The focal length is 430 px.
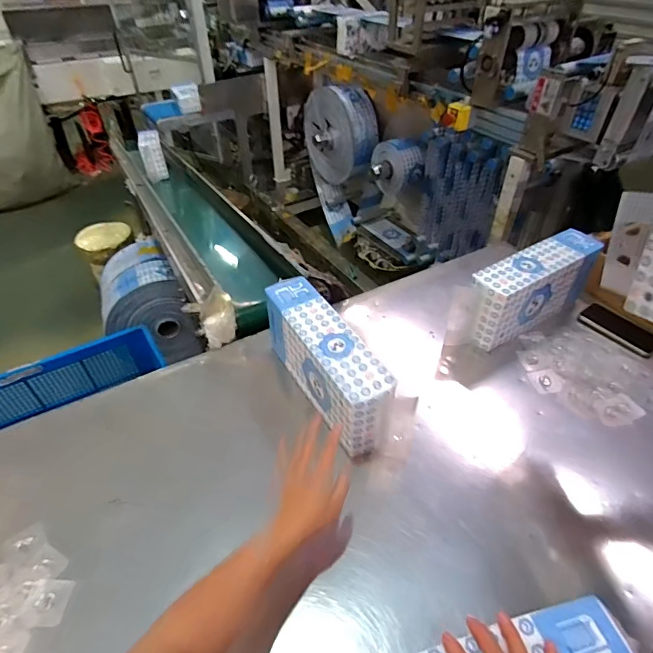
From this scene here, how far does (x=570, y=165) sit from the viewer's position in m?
1.556

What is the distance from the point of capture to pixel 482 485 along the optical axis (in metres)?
0.727

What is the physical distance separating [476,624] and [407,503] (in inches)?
11.71

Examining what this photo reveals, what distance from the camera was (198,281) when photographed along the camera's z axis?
1123 mm

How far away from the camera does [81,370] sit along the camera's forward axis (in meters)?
1.432

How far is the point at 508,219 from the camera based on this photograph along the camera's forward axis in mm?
1457

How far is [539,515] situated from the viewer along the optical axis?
2.596ft

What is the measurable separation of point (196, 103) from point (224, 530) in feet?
8.129

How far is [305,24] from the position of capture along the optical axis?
218.1 centimetres

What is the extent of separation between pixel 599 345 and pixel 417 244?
1.259m

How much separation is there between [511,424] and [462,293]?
296 millimetres

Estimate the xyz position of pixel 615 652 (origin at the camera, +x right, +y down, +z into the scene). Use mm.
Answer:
(287, 324, 424)

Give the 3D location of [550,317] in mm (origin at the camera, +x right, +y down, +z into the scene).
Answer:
(520, -22, 994)

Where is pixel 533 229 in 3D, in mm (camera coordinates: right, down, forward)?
(846, -398, 1748)

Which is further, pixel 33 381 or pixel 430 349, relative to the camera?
pixel 33 381

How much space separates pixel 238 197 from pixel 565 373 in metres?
2.106

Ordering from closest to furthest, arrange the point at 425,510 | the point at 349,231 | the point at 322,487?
the point at 322,487 → the point at 425,510 → the point at 349,231

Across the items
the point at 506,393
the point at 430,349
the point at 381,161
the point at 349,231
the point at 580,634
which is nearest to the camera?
the point at 580,634

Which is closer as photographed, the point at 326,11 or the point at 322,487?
the point at 322,487

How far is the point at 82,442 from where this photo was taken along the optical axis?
858mm

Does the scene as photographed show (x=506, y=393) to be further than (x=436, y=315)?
No

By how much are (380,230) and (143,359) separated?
4.895 ft

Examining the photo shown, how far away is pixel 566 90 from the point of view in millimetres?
1173
